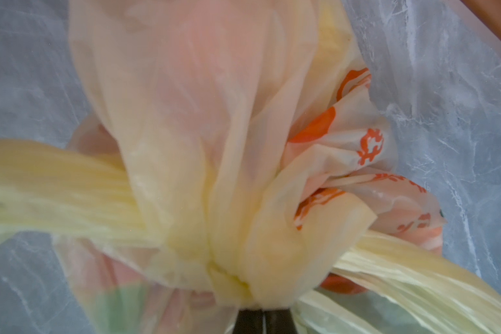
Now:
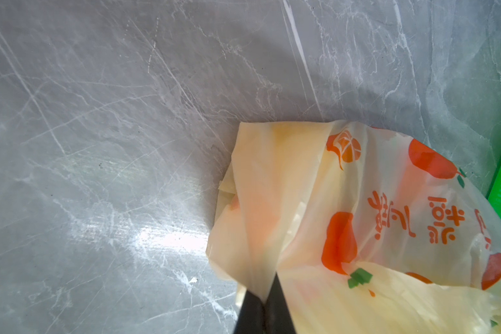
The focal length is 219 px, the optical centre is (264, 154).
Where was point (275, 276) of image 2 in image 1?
moved
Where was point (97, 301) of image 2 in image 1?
out of view
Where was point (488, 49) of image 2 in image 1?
out of view
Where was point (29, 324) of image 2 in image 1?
out of view
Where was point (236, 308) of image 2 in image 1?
out of view
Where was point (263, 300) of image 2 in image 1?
on the gripper
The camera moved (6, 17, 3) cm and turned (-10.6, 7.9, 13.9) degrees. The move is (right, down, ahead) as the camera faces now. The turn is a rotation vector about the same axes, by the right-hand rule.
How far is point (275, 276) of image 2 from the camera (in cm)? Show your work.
In image 1: it moved, so can't triangulate
Estimated depth ≈ 8.2 cm
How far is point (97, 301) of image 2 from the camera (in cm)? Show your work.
In image 1: out of view, so can't triangulate
Estimated depth ≈ 20.0 cm
